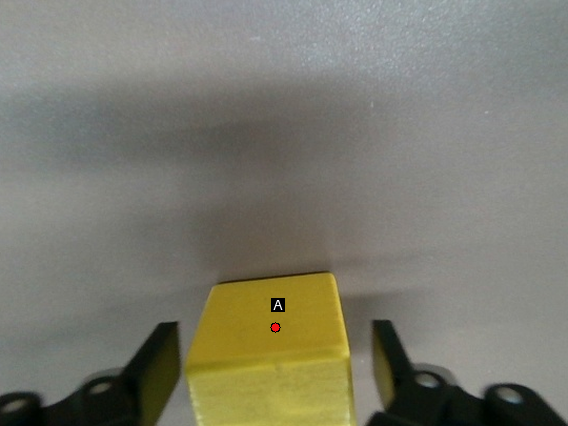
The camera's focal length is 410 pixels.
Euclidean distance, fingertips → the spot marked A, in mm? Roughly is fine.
36

